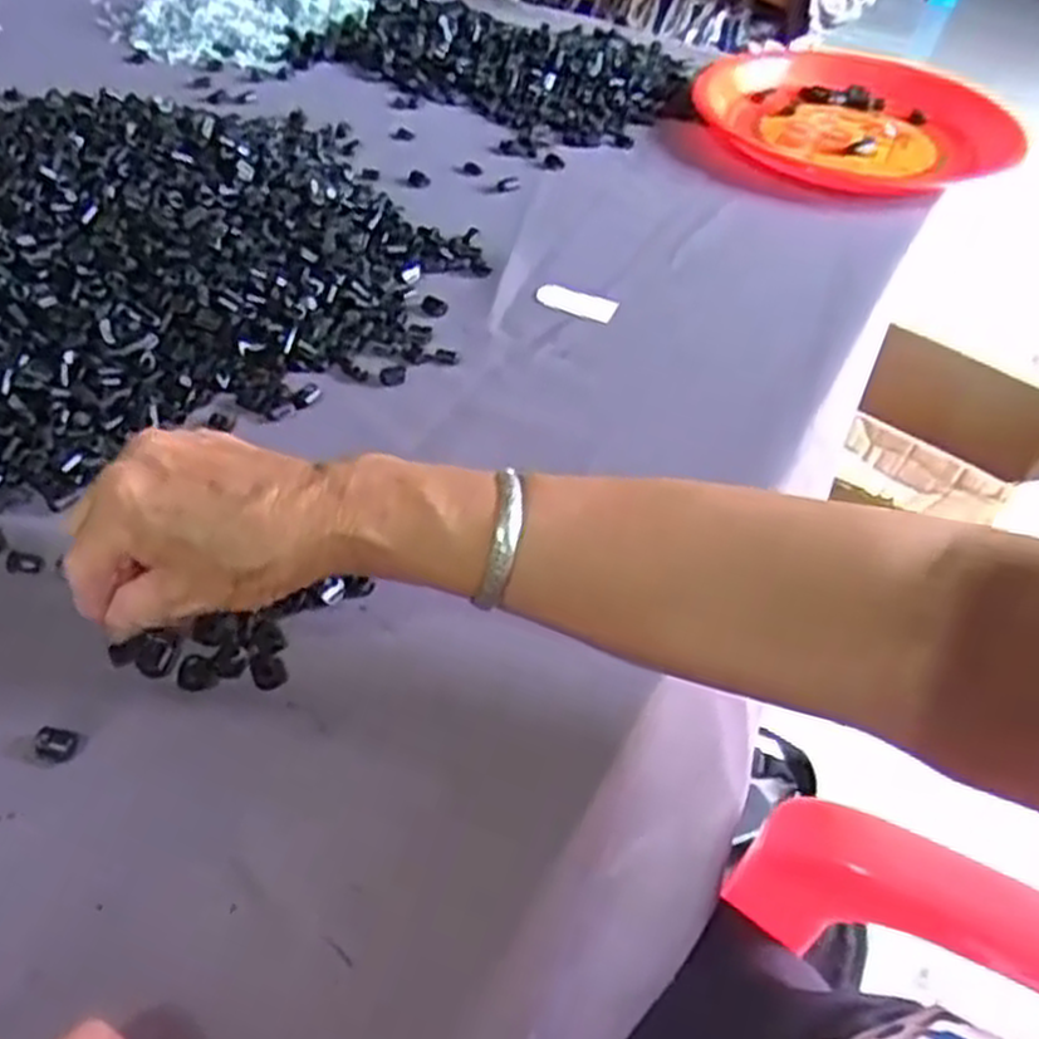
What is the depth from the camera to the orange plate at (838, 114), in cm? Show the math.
Opposite edges: (690, 97), (1026, 152)
Real size across the view ≈ 27.8 cm
Size in the image = √((1026 - 690)² + (152 - 97)²) = 340 px
Focal length ≈ 1000 px
Depth = focal length × real size / size in the image = 1000 × 27.8 / 340 = 81.8 cm
